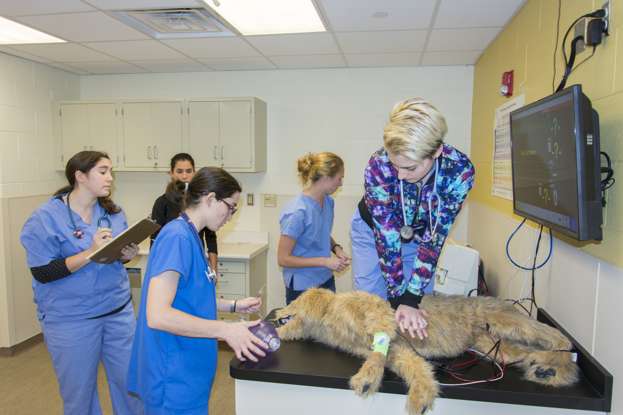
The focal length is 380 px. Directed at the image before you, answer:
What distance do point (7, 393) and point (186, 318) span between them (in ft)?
8.11

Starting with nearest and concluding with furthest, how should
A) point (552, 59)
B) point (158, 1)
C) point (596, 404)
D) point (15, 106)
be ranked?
point (596, 404) → point (552, 59) → point (158, 1) → point (15, 106)

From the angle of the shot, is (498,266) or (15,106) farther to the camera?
(15,106)

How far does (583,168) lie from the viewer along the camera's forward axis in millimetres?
1157

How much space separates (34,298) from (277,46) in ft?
7.50

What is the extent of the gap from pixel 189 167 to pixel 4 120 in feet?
5.68

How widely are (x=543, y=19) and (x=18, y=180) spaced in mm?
4033

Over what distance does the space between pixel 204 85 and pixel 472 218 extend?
112 inches

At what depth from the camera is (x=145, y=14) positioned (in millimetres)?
2410

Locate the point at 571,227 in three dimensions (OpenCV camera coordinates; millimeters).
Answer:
(834, 64, 1233)

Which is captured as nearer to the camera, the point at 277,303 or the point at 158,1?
the point at 158,1

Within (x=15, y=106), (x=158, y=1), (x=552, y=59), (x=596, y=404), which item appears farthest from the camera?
(x=15, y=106)

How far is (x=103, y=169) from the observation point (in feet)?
6.41

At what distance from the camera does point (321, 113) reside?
3.69 m

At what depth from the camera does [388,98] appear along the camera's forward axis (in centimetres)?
357

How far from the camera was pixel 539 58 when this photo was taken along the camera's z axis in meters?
1.92

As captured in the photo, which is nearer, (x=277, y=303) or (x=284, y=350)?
(x=284, y=350)

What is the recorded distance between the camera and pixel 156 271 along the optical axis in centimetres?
123

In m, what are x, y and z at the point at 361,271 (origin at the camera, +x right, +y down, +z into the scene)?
(0.23, 0.29, 1.76)

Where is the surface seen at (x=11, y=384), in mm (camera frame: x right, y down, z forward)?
(-2184, 1289, 2799)

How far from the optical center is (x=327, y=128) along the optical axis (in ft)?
12.1

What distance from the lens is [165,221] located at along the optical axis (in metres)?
2.57

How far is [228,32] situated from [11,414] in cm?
289
